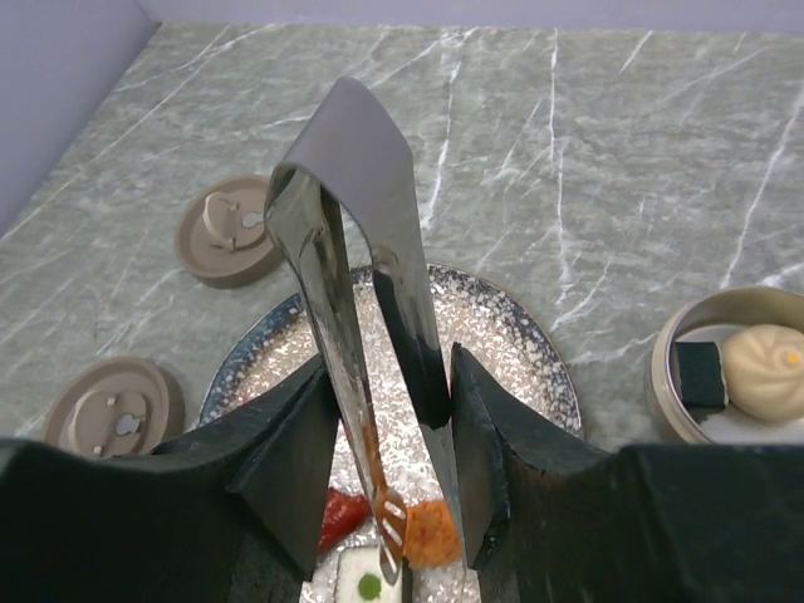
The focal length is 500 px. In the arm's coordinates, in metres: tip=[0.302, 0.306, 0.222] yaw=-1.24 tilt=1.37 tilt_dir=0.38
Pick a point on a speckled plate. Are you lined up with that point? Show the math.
Speckled plate: at (529, 339)
Where the gripper would land if lowered straight down: (477, 472)
Offset right in the image ≈ 0.044 m
Offset up in the image ≈ 0.084 m
Image right, in the arm's axes = (cos(yaw), sin(yaw)) = (cos(-1.24), sin(-1.24)) = (0.325, -0.946)
Image up, in the arm's axes = (-sin(yaw), cos(yaw)) = (0.946, 0.325)
Move = offset right × image right + offset up × image up = 0.044 × (0.325, -0.946) + 0.084 × (0.946, 0.325) = (0.094, -0.014) m
Target = tip + move = (0.302, 0.306) + (0.094, -0.014) = (0.396, 0.292) m
Length of the move = √(0.094² + (-0.014)²) = 0.095 m
Lined up (within 0.02 m)? 0.095 ≥ 0.02, so no
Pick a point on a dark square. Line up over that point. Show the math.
Dark square: at (697, 374)
Where the gripper would land if lowered straight down: (477, 472)
Offset right in the image ≈ 0.136 m
Offset up in the image ≈ 0.041 m
Image right, in the arm's axes = (cos(yaw), sin(yaw)) = (cos(-1.24), sin(-1.24)) = (0.325, -0.946)
Image up, in the arm's axes = (-sin(yaw), cos(yaw)) = (0.946, 0.325)
Move = offset right × image right + offset up × image up = 0.136 × (0.325, -0.946) + 0.041 × (0.946, 0.325) = (0.083, -0.115) m
Target = tip + move = (0.302, 0.306) + (0.083, -0.115) = (0.385, 0.191) m
Length of the move = √(0.083² + (-0.115)²) = 0.142 m
Lined up to begin with (within 0.02 m)? 0.142 ≥ 0.02, so no
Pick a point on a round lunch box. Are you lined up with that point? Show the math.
Round lunch box: at (666, 346)
Where the gripper would land if lowered straight down: (477, 472)
Offset right in the image ≈ 0.122 m
Offset up in the image ≈ 0.059 m
Image right, in the arm's axes = (cos(yaw), sin(yaw)) = (cos(-1.24), sin(-1.24)) = (0.325, -0.946)
Image up, in the arm's axes = (-sin(yaw), cos(yaw)) = (0.946, 0.325)
Move = offset right × image right + offset up × image up = 0.122 × (0.325, -0.946) + 0.059 × (0.946, 0.325) = (0.095, -0.096) m
Target = tip + move = (0.302, 0.306) + (0.095, -0.096) = (0.397, 0.210) m
Length of the move = √(0.095² + (-0.096)²) = 0.135 m
Lined up (within 0.02 m)? 0.135 ≥ 0.02, so no
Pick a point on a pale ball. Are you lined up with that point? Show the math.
Pale ball: at (769, 369)
Where the gripper would land if lowered straight down: (477, 472)
Offset right in the image ≈ 0.177 m
Offset up in the image ≈ 0.045 m
Image right, in the arm's axes = (cos(yaw), sin(yaw)) = (cos(-1.24), sin(-1.24)) = (0.325, -0.946)
Image up, in the arm's axes = (-sin(yaw), cos(yaw)) = (0.946, 0.325)
Move = offset right × image right + offset up × image up = 0.177 × (0.325, -0.946) + 0.045 × (0.946, 0.325) = (0.100, -0.153) m
Target = tip + move = (0.302, 0.306) + (0.100, -0.153) = (0.402, 0.153) m
Length of the move = √(0.100² + (-0.153)²) = 0.183 m
Lined up (within 0.02 m)? 0.183 ≥ 0.02, so no
